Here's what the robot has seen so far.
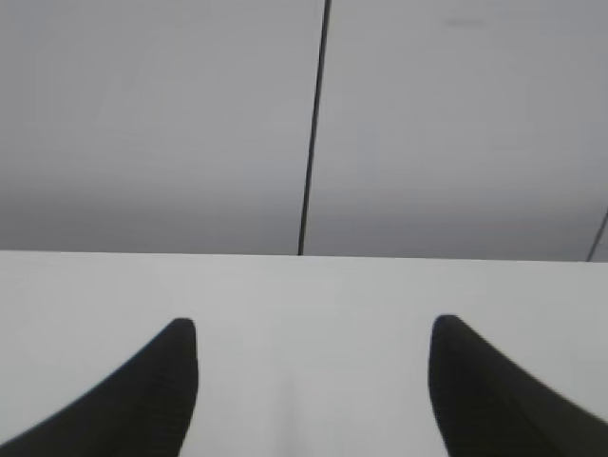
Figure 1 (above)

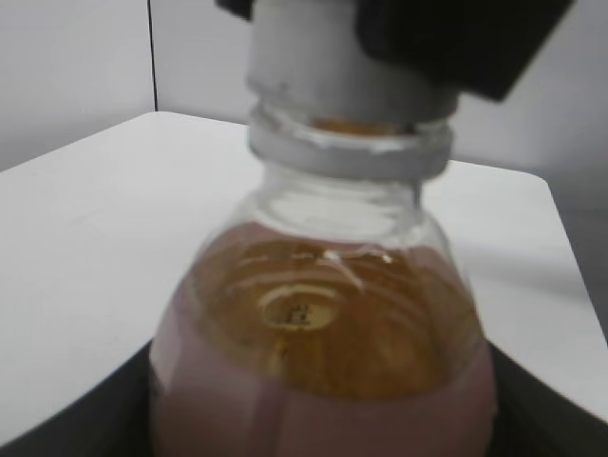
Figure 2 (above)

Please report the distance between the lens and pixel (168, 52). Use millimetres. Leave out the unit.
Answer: 716
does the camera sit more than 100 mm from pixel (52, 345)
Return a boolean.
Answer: true
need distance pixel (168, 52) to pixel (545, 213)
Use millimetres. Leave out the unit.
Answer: 566
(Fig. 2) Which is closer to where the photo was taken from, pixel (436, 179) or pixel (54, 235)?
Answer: pixel (54, 235)
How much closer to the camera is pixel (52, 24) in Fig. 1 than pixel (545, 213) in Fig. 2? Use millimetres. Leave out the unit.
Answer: 67
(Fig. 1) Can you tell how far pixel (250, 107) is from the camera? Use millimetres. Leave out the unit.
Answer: 487
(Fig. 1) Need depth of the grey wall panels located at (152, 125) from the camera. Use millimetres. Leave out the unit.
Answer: 488
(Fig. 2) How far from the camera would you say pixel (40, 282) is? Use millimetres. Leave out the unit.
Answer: 343
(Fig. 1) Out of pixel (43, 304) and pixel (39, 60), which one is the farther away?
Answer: pixel (39, 60)
